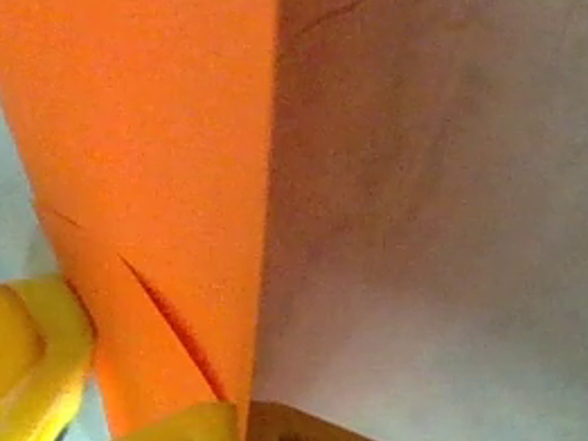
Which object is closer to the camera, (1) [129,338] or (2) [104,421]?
(1) [129,338]

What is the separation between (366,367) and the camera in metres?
0.118

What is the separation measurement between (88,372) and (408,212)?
10.1 cm

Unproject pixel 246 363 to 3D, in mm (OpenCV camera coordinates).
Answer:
(-7, 21, 132)

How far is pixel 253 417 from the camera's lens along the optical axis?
8.8 cm

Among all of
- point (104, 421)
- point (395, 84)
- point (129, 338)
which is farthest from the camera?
point (104, 421)

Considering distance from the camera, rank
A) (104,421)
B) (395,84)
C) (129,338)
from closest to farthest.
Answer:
(395,84)
(129,338)
(104,421)

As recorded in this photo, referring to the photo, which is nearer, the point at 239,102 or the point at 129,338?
the point at 239,102

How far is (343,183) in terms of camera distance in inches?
3.96

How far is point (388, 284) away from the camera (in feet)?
0.345

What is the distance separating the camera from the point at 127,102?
122 millimetres

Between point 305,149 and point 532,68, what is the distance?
3.3 cm

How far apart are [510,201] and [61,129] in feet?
0.265

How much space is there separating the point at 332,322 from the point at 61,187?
0.197 ft

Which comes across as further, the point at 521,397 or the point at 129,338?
the point at 129,338

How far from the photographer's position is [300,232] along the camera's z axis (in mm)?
111

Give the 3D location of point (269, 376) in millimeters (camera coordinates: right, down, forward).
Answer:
(-4, 23, 136)

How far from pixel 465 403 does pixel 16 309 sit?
7.9 centimetres

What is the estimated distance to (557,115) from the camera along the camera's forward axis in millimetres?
77

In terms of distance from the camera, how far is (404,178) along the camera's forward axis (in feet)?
0.308

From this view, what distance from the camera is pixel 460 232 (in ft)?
0.304

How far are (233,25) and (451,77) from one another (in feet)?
0.092

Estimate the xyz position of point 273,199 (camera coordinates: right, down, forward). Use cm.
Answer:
(-0.3, -0.3, 11.1)
